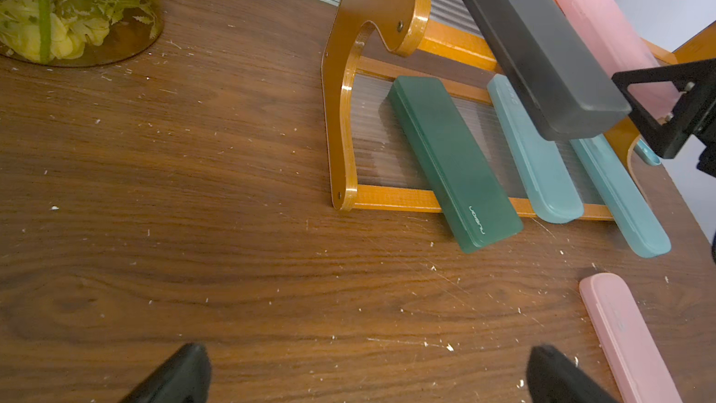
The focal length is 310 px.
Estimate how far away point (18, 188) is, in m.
0.21
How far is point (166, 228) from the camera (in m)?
0.23
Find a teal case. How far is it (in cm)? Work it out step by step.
Location: (471, 194)
Edges: (407, 76), (495, 242)
Span in pixels = sqrt((495 - 407)**2 + (242 - 76)**2) = 188 px
Real span ~ 19.3 cm
Distance = focal length * real span / span in pixels = 310 * 19.3 / 188 = 31.8 cm
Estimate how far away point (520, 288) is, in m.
0.34
